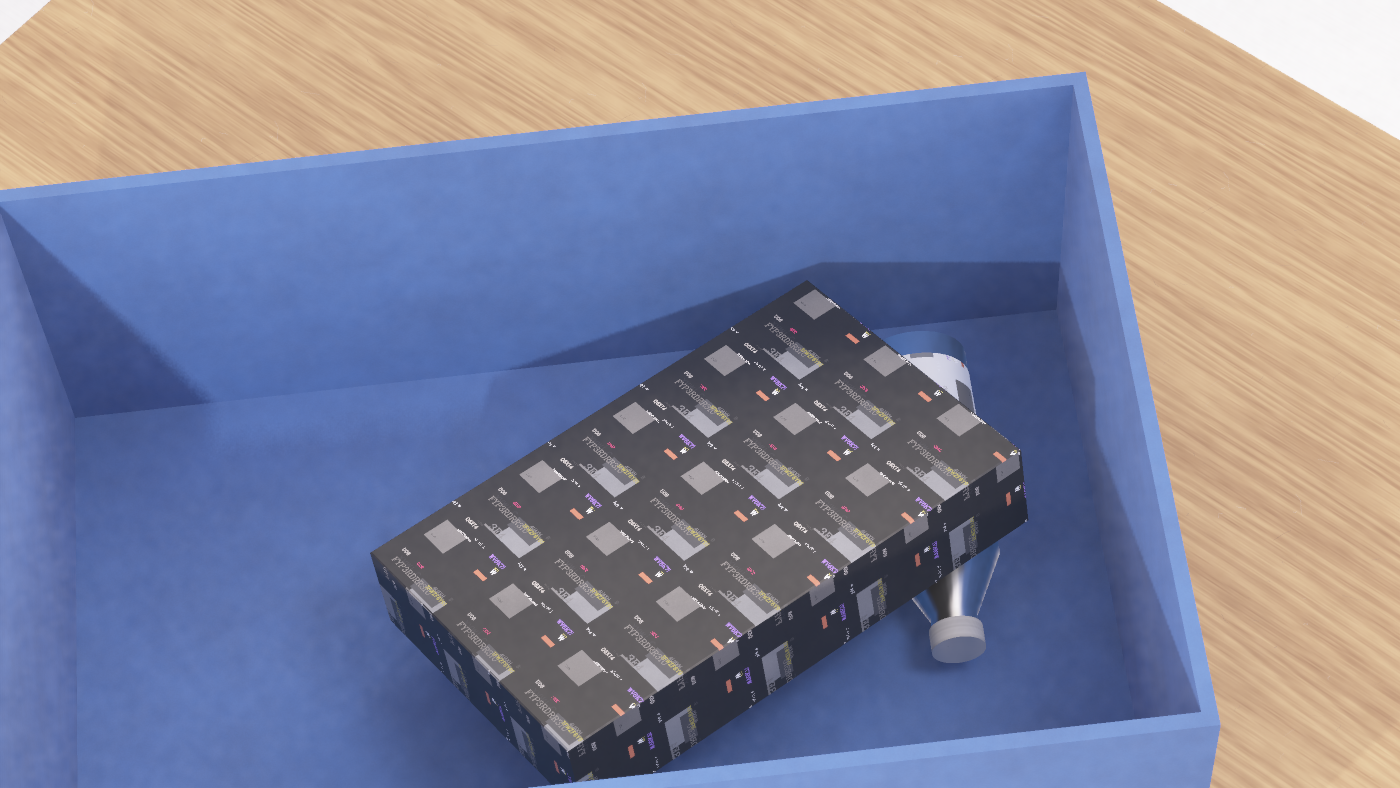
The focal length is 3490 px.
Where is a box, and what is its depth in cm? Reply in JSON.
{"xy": [700, 540], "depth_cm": 185.6}
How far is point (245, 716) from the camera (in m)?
1.947
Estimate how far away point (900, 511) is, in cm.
185.1
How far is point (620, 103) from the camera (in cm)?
217.2
